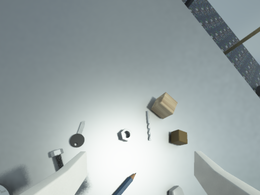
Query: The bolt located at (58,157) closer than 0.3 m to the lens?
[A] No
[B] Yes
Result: [B]
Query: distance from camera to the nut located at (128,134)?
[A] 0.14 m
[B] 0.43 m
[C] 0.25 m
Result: [C]
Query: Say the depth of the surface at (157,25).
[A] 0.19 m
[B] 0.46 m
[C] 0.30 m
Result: [B]
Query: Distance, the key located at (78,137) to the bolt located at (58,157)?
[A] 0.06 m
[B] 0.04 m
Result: [B]
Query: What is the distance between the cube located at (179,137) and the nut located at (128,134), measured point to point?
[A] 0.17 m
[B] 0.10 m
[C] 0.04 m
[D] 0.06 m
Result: [B]
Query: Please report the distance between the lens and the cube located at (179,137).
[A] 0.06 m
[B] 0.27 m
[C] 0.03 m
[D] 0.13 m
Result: [B]
